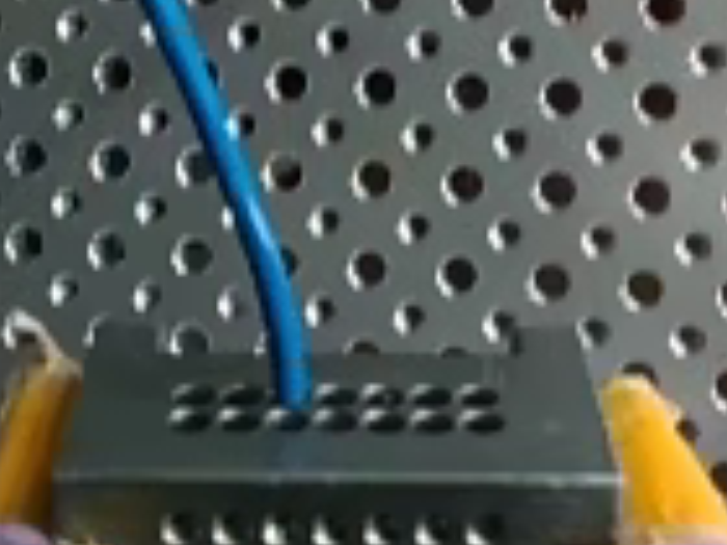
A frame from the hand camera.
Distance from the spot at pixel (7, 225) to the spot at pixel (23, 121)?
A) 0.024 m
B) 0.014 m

A

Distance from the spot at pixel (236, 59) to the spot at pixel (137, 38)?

0.023 m

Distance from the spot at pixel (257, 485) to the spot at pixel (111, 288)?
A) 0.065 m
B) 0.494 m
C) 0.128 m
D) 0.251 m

D

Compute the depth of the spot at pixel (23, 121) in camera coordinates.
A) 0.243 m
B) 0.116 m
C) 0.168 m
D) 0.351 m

D

